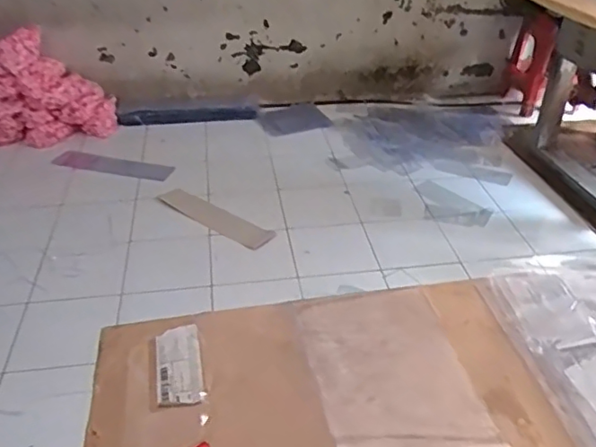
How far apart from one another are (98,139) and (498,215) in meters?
1.82

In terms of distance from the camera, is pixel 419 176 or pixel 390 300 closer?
pixel 390 300

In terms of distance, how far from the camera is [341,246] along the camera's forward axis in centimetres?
218.9

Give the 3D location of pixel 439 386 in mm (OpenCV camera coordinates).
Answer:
(123, 141, 504)

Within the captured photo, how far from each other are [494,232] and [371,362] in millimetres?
1893

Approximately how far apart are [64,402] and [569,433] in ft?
4.63

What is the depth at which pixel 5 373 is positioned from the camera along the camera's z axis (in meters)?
1.61

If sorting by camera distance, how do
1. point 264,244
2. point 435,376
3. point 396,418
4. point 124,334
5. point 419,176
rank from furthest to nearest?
1. point 419,176
2. point 264,244
3. point 124,334
4. point 435,376
5. point 396,418

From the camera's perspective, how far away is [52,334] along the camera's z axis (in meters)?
1.74

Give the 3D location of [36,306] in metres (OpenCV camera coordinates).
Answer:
(-0.806, 0.256, 1.808)

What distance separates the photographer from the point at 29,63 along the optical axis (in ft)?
7.82

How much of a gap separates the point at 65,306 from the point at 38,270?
186 millimetres

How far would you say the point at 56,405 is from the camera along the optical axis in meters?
1.55

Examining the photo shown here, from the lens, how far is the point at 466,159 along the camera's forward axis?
9.125 feet

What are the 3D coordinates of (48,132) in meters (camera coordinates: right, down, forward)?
(-1.122, -0.410, 2.641)

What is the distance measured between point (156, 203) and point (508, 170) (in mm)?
1590

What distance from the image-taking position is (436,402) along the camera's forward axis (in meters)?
0.48

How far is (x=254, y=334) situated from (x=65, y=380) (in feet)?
4.14

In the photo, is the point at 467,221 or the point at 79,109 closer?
the point at 467,221

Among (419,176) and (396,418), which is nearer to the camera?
(396,418)

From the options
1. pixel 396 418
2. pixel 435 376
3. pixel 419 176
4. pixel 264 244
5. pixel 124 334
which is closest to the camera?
pixel 396 418

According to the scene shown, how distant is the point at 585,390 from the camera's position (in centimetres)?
49.3

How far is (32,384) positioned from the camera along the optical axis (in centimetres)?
160.4
